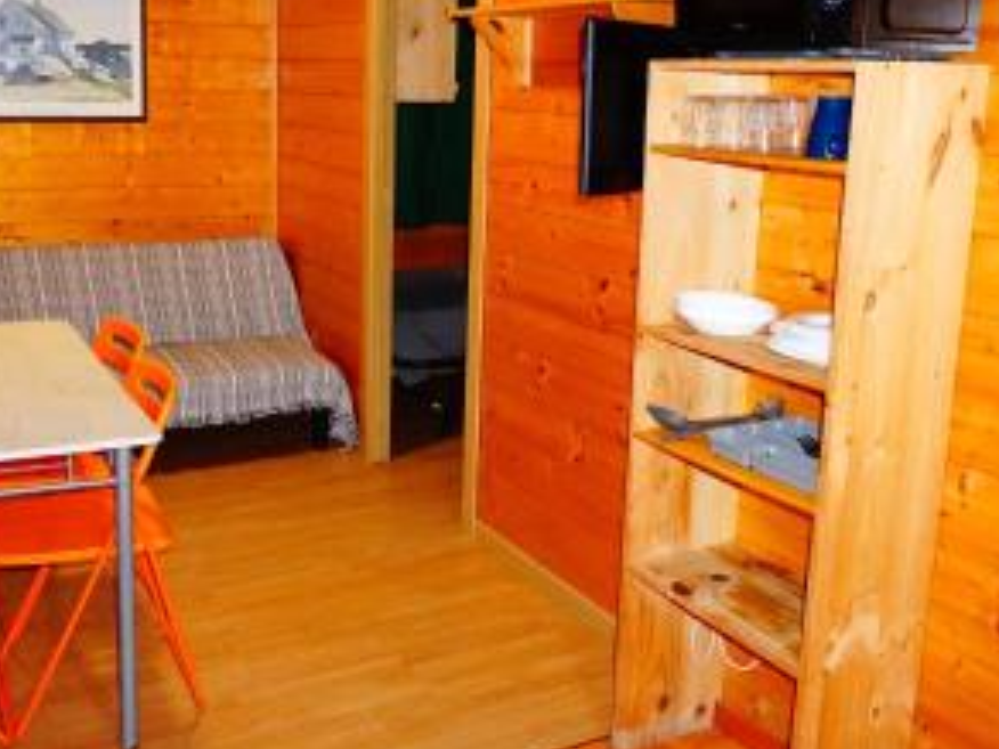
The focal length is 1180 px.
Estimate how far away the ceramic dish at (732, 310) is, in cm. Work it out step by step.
Endpoints: (674, 308), (777, 317)
Actual size ≈ 21.8 cm
Size in the image = √((777 − 674)² + (317 − 308)²) = 103 px
Depth = focal length × actual size ÷ size in the image = 1180 × 21.8 ÷ 103 = 249.7 cm
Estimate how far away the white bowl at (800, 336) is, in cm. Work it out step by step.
Endpoints: (767, 340), (832, 340)
Actual size ≈ 12.7 cm
Size in the image = 832 − 767 = 65 px
Depth = focal length × actual size ÷ size in the image = 1180 × 12.7 ÷ 65 = 230.6 cm
